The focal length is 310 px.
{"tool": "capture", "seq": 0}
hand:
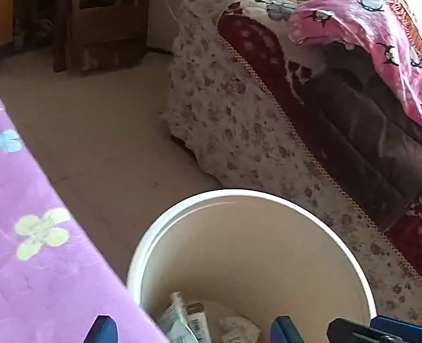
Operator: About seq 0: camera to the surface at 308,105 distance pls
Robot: Around 53.6 cm.
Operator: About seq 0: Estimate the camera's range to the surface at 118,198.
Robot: Around 76.4 cm.
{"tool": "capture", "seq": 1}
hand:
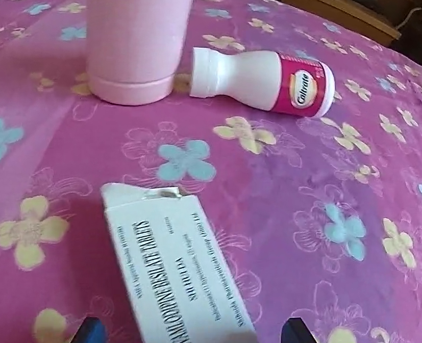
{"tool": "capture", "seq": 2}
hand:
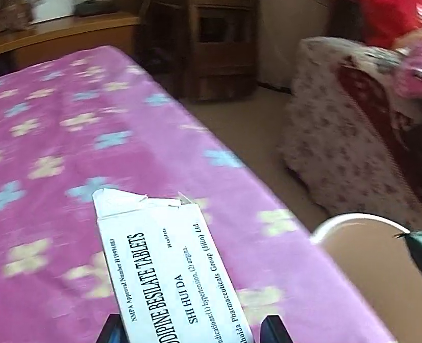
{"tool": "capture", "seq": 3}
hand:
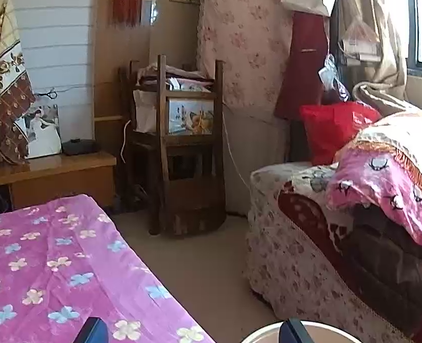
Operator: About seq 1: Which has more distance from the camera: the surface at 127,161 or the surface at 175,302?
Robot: The surface at 127,161.
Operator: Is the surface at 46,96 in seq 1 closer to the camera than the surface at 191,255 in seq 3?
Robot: Yes.
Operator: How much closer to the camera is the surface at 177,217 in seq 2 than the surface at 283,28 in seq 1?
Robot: 29.0 cm.
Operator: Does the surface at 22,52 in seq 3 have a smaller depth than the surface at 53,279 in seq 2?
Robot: No.
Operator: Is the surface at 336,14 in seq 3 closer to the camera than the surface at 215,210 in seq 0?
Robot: No.
